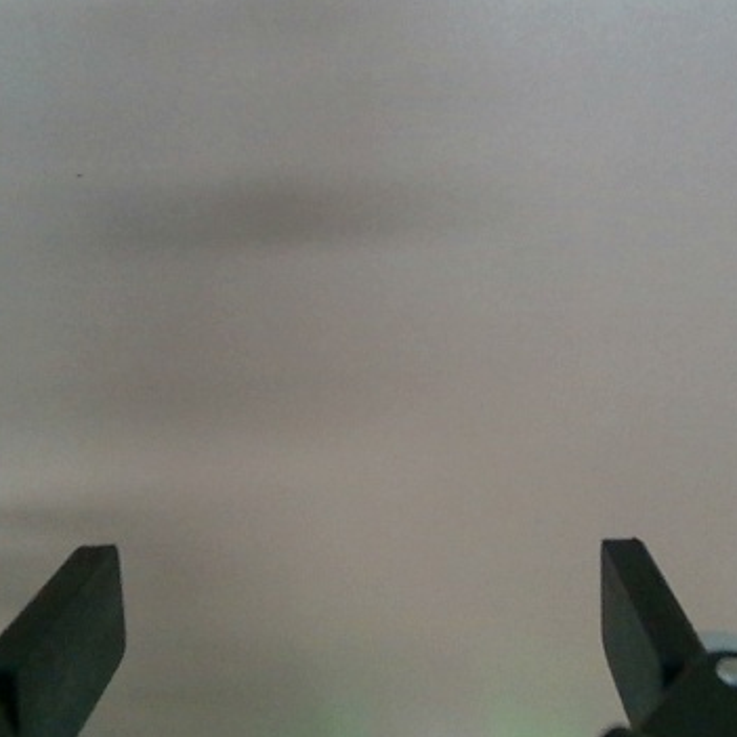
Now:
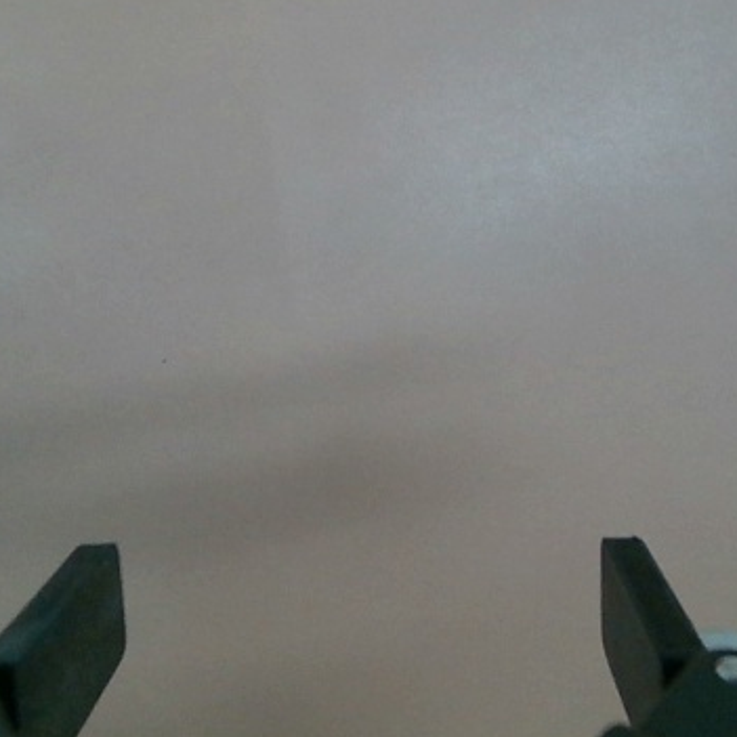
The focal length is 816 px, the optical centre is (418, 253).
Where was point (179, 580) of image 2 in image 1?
[89, 419]
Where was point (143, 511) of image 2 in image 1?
[49, 342]
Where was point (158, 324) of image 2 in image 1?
[72, 127]
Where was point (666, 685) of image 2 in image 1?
on the gripper
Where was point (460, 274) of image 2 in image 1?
[475, 129]
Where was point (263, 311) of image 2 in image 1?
[212, 134]
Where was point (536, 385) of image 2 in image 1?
[540, 278]
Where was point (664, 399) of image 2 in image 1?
[686, 318]
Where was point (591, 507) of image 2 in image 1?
[571, 415]
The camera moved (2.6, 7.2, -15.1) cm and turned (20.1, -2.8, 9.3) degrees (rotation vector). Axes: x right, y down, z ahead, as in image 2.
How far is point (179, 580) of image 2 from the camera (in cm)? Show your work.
Same point in image 1: (89, 419)
Lens distortion: small
Corrected for the turn = (89, 419) rotated by (-20.1, 2.8, -9.3) degrees = (147, 806)
Disparity in y = 806 - 580 = 226 px
Pixels from centre = 806 - 253 = 553 px
Depth = (focal length * move down - pixels from centre * move ahead) / disparity = (816 * 7.2 - 553 * (-15.1)) / 226 = (5875.2 - (-8350.3)) / 226 = 14225.5 / 226 = 62.9 cm
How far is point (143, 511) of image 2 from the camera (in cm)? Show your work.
Same point in image 1: (49, 342)
Lens distortion: small
Corrected for the turn = (49, 342) rotated by (-20.1, 2.8, -9.3) degrees = (101, 715)
Disparity in y = 715 - 511 = 204 px
Pixels from centre = 715 - 253 = 462 px
Depth = (focal length * move down - pixels from centre * move ahead) / disparity = (816 * 7.2 - 462 * (-15.1)) / 204 = (5875.2 - (-6976.2)) / 204 = 12851.4 / 204 = 63.0 cm
